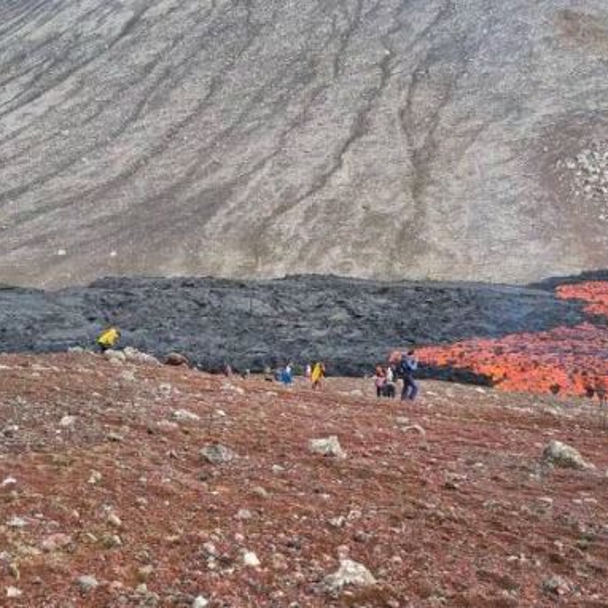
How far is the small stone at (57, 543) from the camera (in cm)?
807.0
